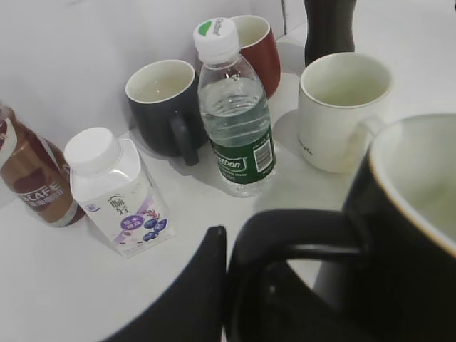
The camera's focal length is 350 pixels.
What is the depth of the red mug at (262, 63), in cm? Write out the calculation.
Actual span ≈ 10.5 cm
Opposite edges: (249, 15), (272, 95)
Span in pixels = √((272 − 249)² + (95 − 15)²) = 83 px
Distance from the camera = focal length × actual span ÷ span in pixels = 350 × 10.5 ÷ 83 = 44.3 cm
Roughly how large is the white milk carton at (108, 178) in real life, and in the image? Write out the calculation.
Actual span ≈ 12.5 cm
Opposite edges: (83, 130), (145, 249)
Span in pixels = √((145 − 83)² + (249 − 130)²) = 134 px
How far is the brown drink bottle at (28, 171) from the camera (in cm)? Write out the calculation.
Actual span ≈ 5.2 cm
Opposite edges: (11, 190), (51, 148)
Span in pixels = √((51 − 11)² + (190 − 148)²) = 58 px
Distance from the camera = focal length × actual span ÷ span in pixels = 350 × 5.2 ÷ 58 = 31.4 cm
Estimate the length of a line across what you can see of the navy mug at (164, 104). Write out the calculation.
Actual span ≈ 11.0 cm
Opposite edges: (158, 61), (172, 157)
Span in pixels = √((172 − 158)² + (157 − 61)²) = 97 px
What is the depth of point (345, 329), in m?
0.065
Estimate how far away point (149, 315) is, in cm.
6.9
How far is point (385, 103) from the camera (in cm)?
30.3
